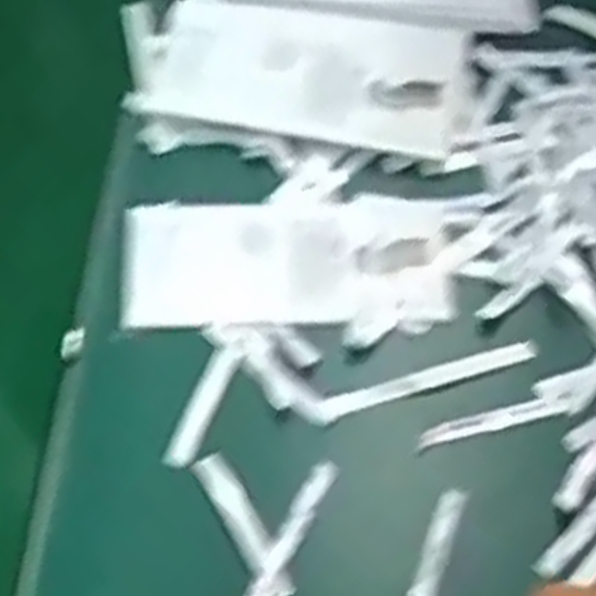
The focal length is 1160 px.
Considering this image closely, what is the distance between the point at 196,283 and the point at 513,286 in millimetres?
181

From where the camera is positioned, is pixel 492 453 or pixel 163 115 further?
pixel 163 115

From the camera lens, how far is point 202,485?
607 millimetres

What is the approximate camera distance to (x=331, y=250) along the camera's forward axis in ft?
2.15

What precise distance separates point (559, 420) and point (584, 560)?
7.7 cm

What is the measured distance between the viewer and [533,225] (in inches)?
26.23

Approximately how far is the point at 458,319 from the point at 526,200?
0.08 metres

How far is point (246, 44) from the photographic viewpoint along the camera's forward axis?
2.248 feet

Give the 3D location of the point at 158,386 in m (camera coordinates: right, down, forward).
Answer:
(-0.075, 0.047, 0.624)

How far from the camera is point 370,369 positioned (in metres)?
0.64

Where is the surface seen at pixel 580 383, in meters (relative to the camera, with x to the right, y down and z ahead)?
(0.156, 0.047, 0.635)

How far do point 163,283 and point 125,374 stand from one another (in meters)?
0.06

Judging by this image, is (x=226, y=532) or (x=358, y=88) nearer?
(x=226, y=532)

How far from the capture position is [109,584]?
1.904ft

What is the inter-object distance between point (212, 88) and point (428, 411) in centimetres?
23.2

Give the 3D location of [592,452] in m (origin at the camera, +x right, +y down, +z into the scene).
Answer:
(0.155, 0.081, 0.603)

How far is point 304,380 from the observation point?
0.63 m

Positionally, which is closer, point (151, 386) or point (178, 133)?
point (151, 386)

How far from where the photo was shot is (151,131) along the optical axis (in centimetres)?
69.1

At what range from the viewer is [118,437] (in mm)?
609

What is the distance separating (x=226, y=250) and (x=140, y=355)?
82 mm
